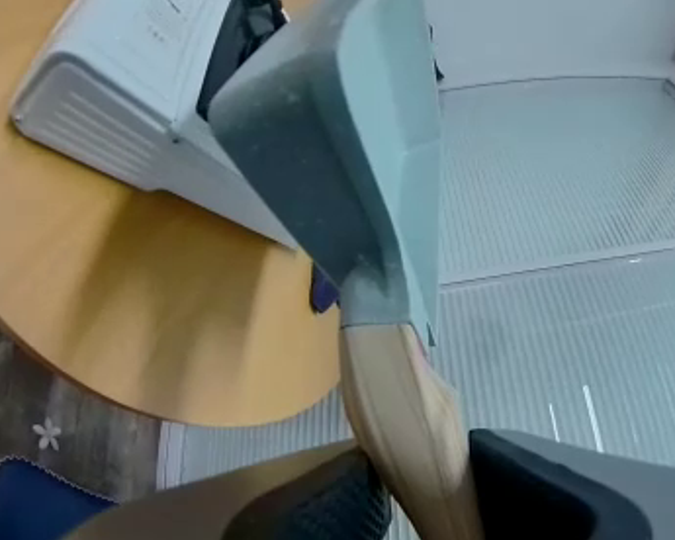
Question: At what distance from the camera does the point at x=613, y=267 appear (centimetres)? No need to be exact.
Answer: 56 cm.

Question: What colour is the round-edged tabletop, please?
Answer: Light orange-brown

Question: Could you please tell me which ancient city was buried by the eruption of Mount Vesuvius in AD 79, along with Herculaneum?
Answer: The Roman city of Pompeii was buried along with Herculaneum.

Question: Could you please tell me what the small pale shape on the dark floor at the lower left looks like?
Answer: It looks like a small white flower.

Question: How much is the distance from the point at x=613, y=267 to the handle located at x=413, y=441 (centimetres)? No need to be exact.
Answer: 85 cm.

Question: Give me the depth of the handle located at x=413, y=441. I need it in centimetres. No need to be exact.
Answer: 7 cm.

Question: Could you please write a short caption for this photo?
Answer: Gripper holding a wooden-handled tool

